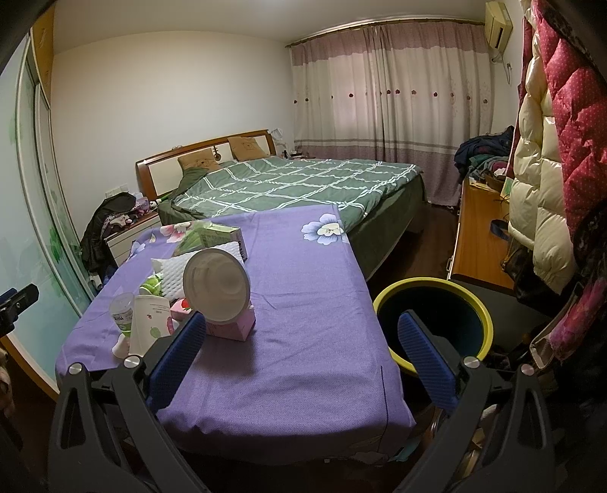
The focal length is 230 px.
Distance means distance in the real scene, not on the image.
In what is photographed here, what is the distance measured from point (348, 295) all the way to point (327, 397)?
0.174 meters

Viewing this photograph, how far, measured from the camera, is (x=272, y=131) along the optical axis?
308.7 cm

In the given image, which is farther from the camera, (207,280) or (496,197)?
(496,197)

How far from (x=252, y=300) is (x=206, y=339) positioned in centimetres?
10.3

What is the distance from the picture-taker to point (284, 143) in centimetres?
337.2

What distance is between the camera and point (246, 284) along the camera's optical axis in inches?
10.29

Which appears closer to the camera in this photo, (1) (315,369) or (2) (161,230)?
(1) (315,369)

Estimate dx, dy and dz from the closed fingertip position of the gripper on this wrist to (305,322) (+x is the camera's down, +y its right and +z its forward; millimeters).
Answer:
(68, 5, 186)

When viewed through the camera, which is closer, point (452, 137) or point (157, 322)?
point (157, 322)

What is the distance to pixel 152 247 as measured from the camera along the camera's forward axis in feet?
1.978

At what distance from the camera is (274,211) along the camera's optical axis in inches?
25.93

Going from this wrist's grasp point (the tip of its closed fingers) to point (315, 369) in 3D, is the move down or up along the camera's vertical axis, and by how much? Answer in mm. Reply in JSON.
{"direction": "down", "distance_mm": 106}

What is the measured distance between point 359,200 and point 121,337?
114.3cm

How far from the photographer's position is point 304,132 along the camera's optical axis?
3.393m

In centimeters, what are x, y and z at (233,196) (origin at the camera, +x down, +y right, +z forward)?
(-38.0, -49.4, 163.7)

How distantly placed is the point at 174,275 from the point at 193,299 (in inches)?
4.12

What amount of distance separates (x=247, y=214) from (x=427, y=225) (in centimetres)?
216.3

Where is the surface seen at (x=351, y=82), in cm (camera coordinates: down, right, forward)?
(-229.2, 69.4, 257.6)

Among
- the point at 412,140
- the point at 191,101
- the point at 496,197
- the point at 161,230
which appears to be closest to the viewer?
the point at 161,230

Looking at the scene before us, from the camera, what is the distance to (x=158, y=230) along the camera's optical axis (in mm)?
669

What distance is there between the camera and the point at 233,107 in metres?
2.556

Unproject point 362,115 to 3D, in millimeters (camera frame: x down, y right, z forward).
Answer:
(-1817, 837, 2743)

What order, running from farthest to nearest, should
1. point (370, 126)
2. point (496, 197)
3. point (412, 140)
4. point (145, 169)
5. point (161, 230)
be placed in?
point (370, 126), point (412, 140), point (145, 169), point (496, 197), point (161, 230)

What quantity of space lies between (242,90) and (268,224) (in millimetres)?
2933

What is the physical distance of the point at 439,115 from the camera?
210.7cm

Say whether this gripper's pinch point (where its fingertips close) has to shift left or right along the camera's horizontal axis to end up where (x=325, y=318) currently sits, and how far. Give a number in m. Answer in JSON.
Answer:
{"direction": "right", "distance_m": 0.033}

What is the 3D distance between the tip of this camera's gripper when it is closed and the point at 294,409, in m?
0.152
